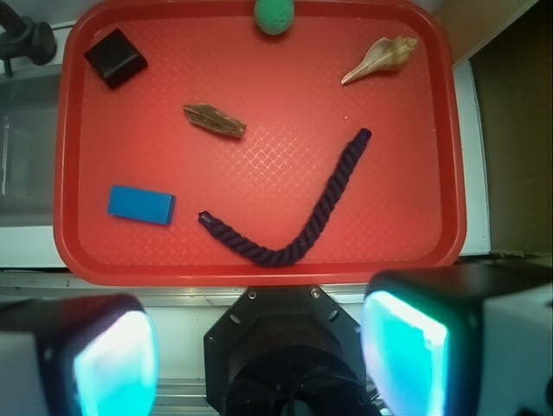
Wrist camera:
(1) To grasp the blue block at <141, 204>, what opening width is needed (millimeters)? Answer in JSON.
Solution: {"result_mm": 32}
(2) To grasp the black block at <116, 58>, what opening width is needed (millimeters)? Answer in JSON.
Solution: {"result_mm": 47}
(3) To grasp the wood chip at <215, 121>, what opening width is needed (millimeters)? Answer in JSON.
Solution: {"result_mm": 24}
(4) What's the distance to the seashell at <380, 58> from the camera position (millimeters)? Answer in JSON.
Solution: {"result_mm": 303}
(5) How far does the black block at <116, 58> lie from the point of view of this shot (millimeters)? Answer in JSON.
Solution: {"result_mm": 286}
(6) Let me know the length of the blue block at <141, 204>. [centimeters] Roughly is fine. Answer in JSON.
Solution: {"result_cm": 6}
